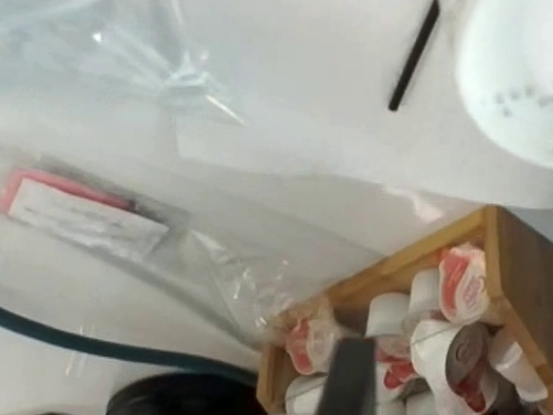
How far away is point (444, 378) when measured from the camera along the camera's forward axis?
37.1 centimetres

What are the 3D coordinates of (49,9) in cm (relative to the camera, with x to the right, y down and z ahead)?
(-7.6, -6.7, 31.0)

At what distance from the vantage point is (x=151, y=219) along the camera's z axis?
405 millimetres

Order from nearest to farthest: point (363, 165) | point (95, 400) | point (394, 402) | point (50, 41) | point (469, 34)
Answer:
point (469, 34), point (50, 41), point (363, 165), point (394, 402), point (95, 400)

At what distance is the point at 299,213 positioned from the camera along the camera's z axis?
1.277 ft

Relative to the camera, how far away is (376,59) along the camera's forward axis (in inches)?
12.04

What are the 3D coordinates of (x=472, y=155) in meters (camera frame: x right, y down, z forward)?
(0.084, -0.023, 0.341)

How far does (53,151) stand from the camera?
373 millimetres

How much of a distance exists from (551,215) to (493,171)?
45 millimetres

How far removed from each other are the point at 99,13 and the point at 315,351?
0.212 meters

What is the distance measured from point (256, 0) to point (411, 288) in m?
0.185

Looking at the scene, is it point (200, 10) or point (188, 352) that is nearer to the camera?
point (200, 10)

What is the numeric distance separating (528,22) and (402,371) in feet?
1.005

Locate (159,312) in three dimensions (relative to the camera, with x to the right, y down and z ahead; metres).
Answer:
(-0.065, 0.061, 0.482)

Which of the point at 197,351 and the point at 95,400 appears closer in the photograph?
the point at 197,351

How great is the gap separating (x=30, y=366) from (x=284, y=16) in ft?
1.159

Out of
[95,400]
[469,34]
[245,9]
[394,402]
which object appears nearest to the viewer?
[469,34]

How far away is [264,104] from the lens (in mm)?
333

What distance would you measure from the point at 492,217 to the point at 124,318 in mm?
235

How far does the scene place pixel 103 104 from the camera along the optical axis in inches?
13.61

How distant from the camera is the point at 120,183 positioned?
0.386m

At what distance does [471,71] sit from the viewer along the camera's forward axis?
15.5cm

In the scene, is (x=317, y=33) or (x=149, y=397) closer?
(x=317, y=33)
